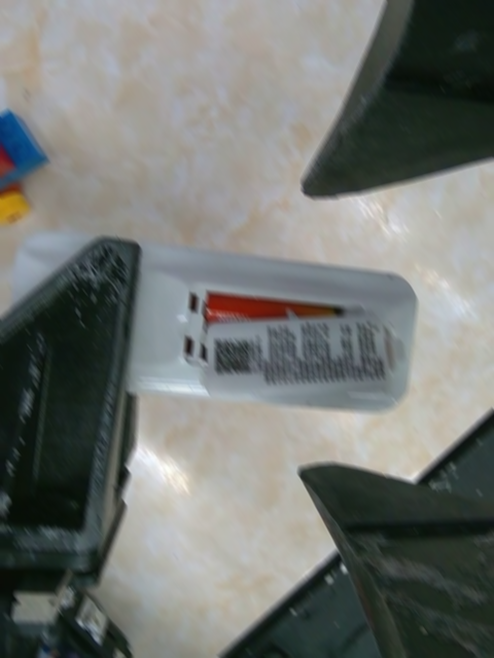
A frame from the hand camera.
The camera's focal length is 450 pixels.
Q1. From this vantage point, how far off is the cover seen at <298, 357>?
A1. 0.139 metres

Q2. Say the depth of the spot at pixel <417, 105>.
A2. 0.086 metres

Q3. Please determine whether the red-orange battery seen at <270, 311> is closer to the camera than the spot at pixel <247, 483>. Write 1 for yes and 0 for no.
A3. 1

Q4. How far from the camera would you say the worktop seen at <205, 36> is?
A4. 0.317 metres

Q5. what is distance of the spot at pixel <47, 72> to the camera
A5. 0.316 metres

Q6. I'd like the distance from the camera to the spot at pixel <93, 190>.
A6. 0.332 metres

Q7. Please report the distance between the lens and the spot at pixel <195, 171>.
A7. 0.333 metres

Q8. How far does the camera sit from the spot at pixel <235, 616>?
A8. 0.403 metres

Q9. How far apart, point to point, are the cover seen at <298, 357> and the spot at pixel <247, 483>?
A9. 0.271 metres

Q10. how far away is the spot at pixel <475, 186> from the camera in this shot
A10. 0.345 metres

